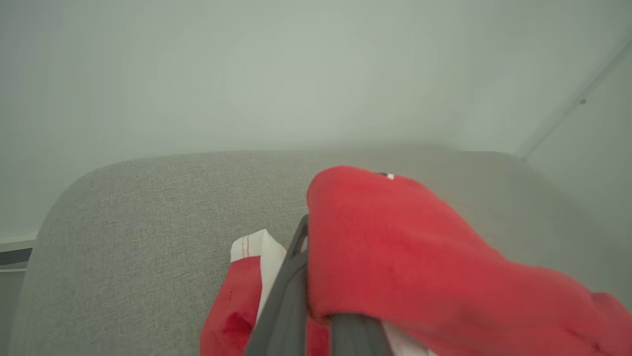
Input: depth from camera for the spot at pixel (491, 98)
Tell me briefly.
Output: The camera is separated from the spot at pixel (491, 98) by 594 millimetres.
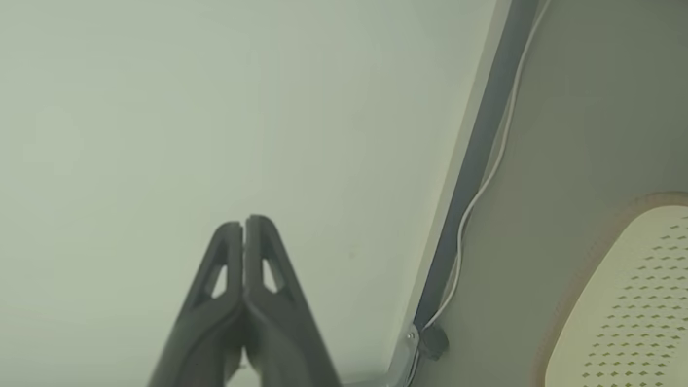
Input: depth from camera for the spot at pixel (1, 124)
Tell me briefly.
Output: The camera is separated from the spot at pixel (1, 124) by 609 millimetres.
